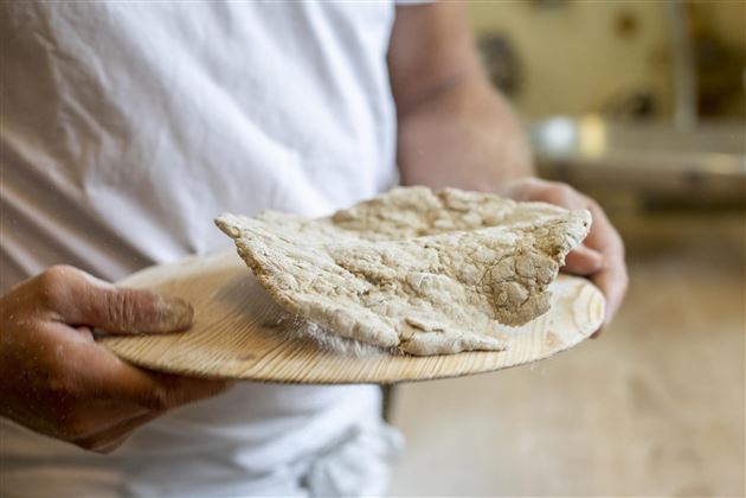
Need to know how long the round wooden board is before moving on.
around 11.3 inches
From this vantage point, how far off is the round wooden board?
around 30.7 inches
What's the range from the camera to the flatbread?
around 32.5 inches
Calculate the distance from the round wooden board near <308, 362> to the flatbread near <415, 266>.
around 3.7 inches
